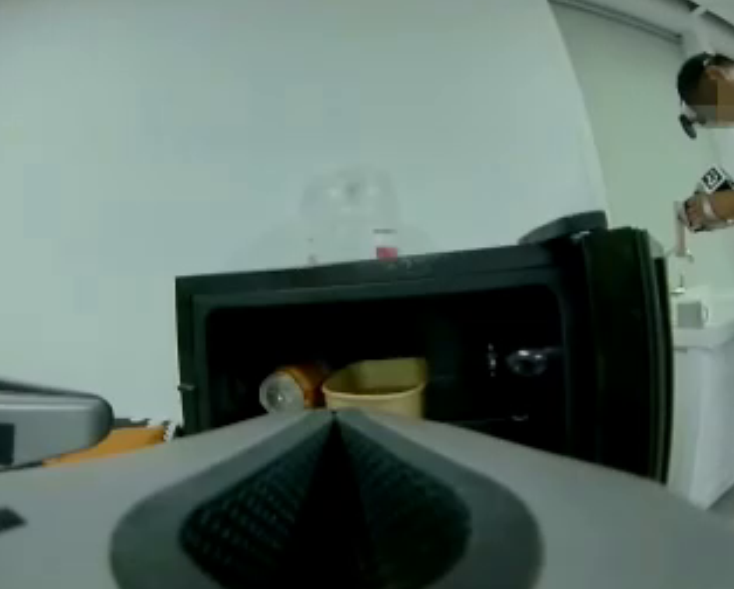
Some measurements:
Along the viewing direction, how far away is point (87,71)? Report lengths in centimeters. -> About 87.1 cm.
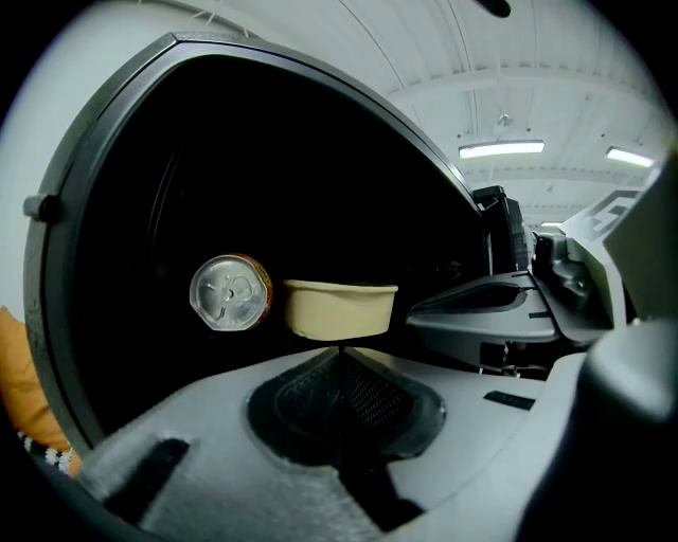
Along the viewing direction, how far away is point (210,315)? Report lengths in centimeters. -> About 8.8 cm.
